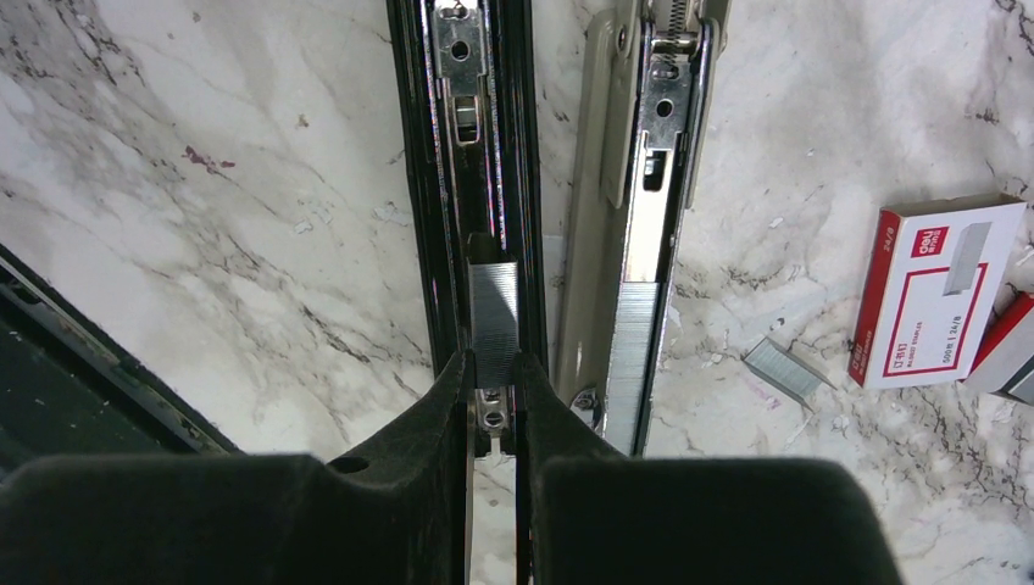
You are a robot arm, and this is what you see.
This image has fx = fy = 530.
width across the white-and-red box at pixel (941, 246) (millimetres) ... 43
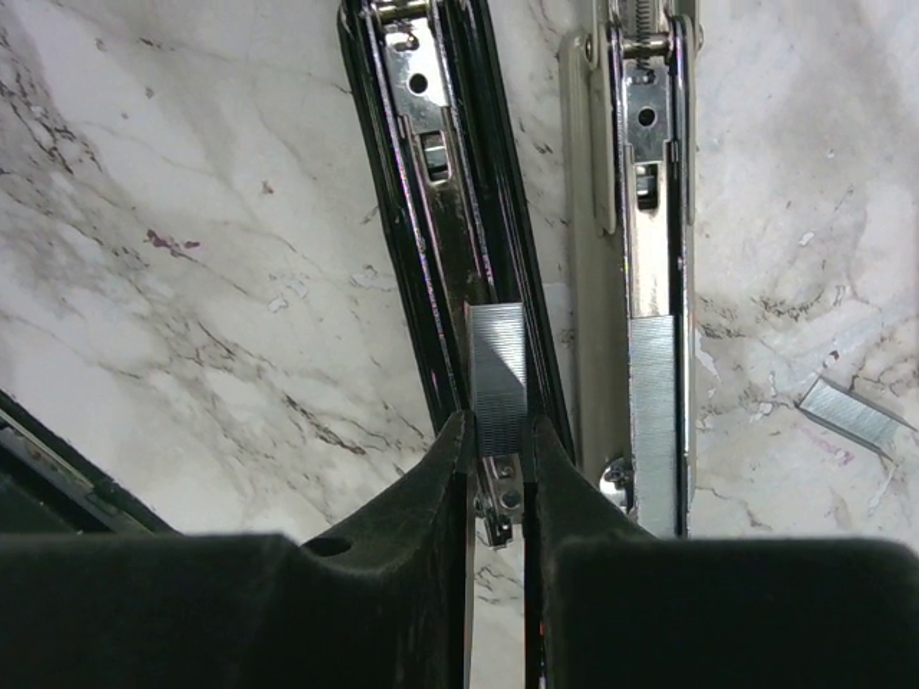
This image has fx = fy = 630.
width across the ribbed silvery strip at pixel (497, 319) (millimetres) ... 12
